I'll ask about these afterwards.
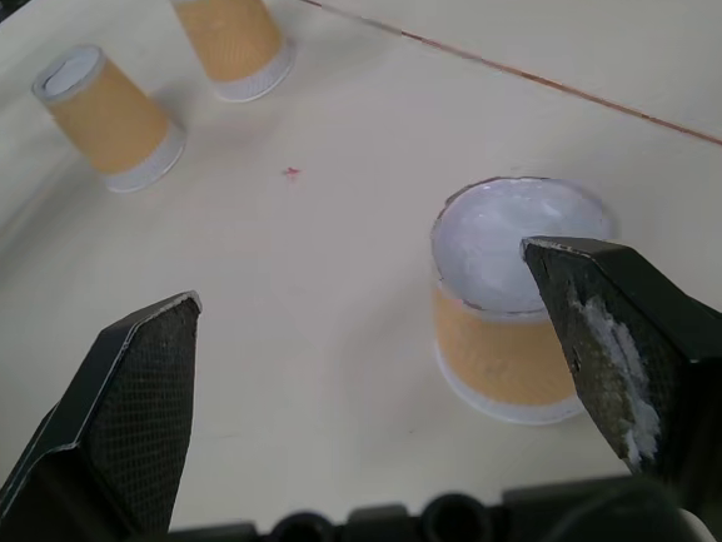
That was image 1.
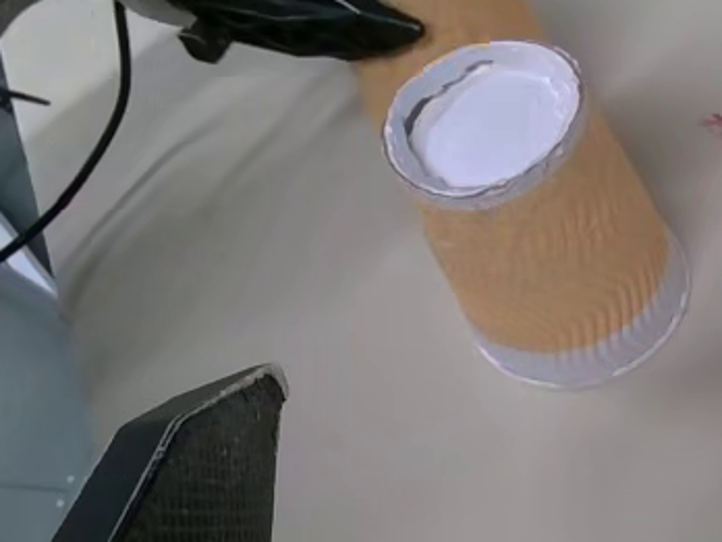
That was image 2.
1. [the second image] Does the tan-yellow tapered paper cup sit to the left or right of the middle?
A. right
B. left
A.
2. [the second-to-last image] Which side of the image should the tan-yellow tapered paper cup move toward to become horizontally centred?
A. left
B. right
B.
